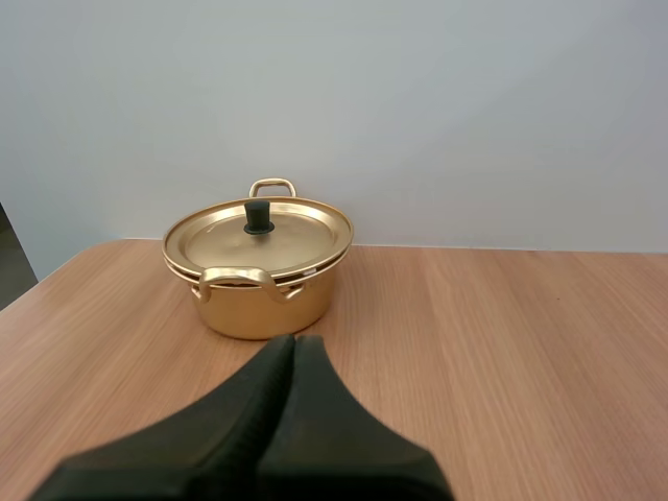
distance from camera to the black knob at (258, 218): 36 cm
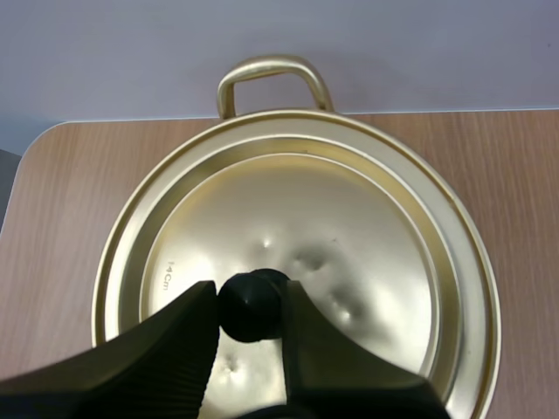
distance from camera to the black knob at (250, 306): 11 cm
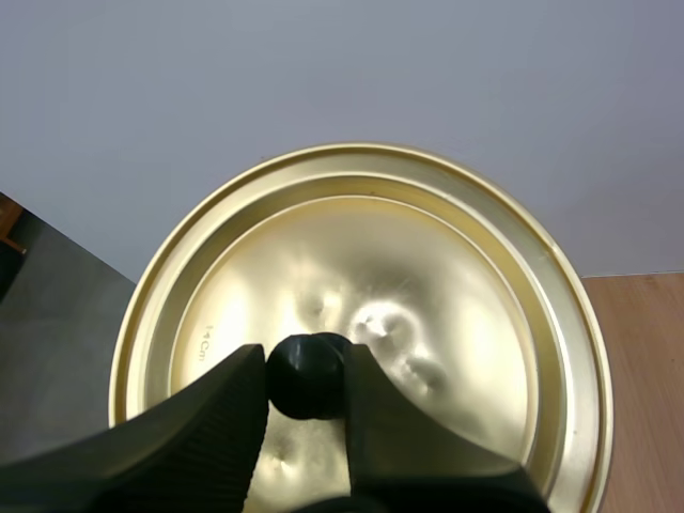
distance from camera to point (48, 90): 31 cm
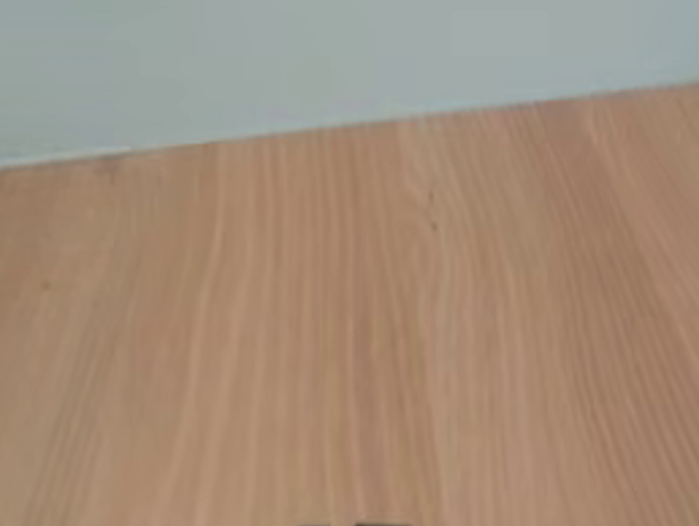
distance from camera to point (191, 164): 48 cm
